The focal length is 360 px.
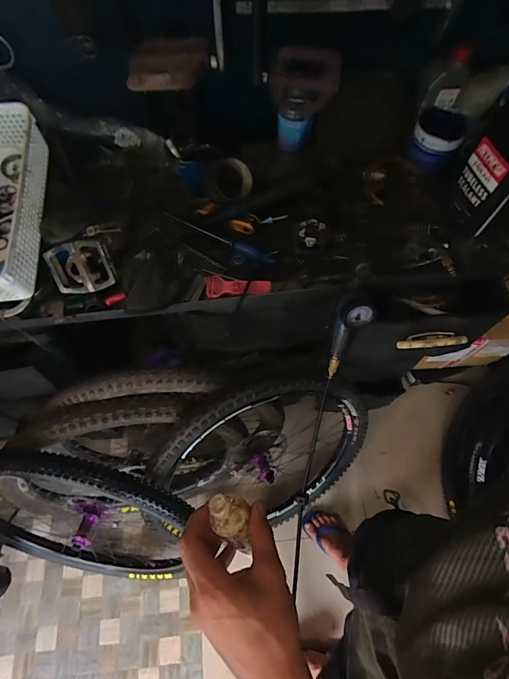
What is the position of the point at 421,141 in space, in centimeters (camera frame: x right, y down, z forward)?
(34.4, -40.7, 73.3)

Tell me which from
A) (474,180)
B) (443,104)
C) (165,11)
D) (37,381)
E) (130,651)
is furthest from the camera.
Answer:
(130,651)

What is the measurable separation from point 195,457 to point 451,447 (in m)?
0.91

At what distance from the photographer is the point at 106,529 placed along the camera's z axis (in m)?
1.09

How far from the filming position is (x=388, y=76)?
0.67 metres

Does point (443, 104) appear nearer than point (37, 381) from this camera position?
Yes

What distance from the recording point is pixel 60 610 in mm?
1179

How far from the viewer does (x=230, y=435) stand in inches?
39.03

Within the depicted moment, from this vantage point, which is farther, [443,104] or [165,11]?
[443,104]

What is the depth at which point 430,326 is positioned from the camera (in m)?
0.70

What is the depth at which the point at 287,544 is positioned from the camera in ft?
4.07

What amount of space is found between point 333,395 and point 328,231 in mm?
469

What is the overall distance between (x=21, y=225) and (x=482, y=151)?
2.520 ft

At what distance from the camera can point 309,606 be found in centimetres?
117.3

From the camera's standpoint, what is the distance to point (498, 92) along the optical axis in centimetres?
74.6

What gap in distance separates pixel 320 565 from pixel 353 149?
1302 millimetres

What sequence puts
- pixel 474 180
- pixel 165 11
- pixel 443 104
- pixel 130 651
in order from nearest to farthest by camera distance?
1. pixel 165 11
2. pixel 474 180
3. pixel 443 104
4. pixel 130 651

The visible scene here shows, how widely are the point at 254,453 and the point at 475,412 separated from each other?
76.7 centimetres

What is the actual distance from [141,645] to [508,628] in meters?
1.31

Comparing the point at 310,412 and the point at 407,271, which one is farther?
the point at 310,412

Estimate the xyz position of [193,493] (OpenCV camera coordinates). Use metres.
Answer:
(-0.213, 0.535, 1.244)

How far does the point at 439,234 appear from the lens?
69.6cm

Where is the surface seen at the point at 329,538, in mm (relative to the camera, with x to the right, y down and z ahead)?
(251, 666, 1194)
